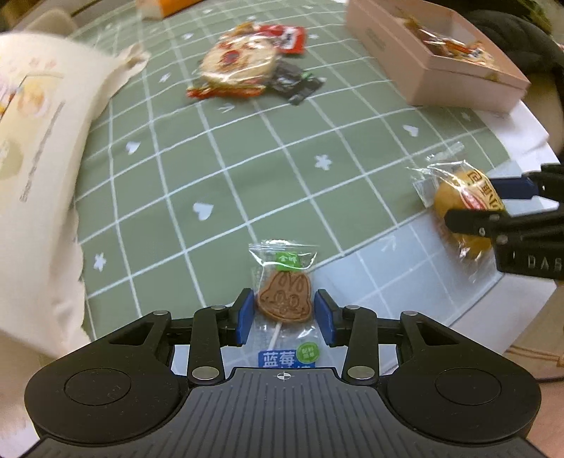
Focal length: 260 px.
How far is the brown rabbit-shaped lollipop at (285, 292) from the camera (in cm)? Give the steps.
Physical size ≈ 3.0 cm
Endpoints: (285, 271), (285, 322)
Apparent size = 322 - 271 = 51 px
Distance from the camera = focal length × physical size / apparent size = 260 × 3.0 / 51 = 15.3 cm
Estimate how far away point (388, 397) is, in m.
0.050
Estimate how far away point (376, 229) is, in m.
0.184
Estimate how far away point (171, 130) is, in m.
0.218
